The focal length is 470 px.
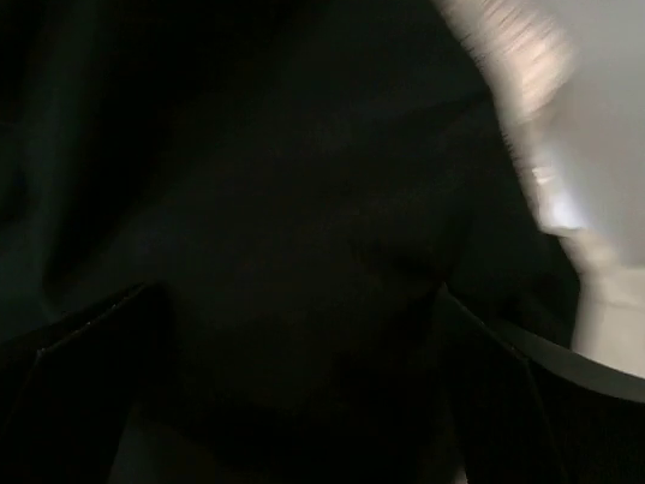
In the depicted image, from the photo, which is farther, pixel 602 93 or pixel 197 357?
pixel 602 93

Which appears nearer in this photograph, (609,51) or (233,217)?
(233,217)

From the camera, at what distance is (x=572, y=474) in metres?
0.071

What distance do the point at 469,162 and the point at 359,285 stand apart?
5.2cm

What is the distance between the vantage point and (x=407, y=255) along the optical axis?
143 mm

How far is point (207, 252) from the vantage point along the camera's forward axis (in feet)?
0.489

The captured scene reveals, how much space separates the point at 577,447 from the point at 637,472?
1.1 cm

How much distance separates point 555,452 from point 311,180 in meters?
0.101

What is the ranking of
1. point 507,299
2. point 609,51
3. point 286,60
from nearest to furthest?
point 507,299 → point 286,60 → point 609,51

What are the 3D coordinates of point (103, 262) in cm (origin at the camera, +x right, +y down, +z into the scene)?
(-7.2, 0.7, 15.2)

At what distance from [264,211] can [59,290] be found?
71mm

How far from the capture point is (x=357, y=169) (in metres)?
0.151

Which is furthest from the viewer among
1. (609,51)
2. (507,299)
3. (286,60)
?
(609,51)

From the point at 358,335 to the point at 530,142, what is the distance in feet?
0.523

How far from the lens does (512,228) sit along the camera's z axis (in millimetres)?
143

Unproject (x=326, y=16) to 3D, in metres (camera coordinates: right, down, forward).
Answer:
(0.001, -0.082, 0.169)

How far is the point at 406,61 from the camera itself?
163 millimetres

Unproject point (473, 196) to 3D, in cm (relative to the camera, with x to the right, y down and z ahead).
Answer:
(4.7, -1.4, 14.6)

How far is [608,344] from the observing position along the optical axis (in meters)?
0.241

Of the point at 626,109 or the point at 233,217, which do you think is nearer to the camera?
the point at 233,217

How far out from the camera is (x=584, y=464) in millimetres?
68

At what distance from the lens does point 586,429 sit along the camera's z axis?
0.067 metres

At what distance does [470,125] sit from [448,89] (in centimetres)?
1.5
